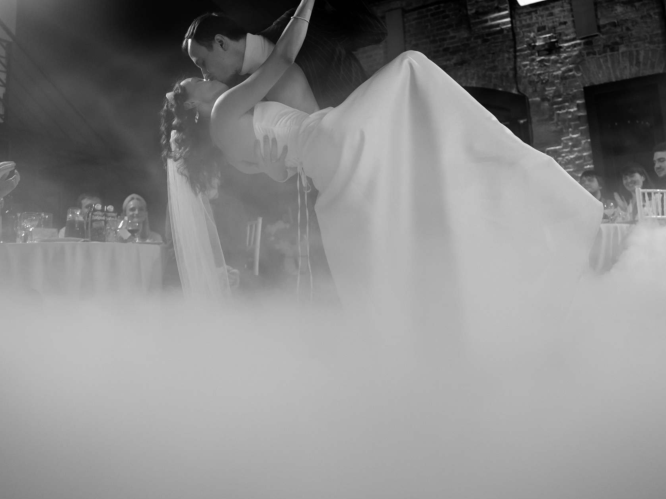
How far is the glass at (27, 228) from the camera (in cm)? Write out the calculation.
Edges: (26, 211), (26, 242)
True size ≈ 17.6 cm
Apparent size = 242 - 211 = 31 px
Focal length ≈ 590 px
Distance = focal length × true size / apparent size = 590 × 17.6 / 31 = 335.0 cm
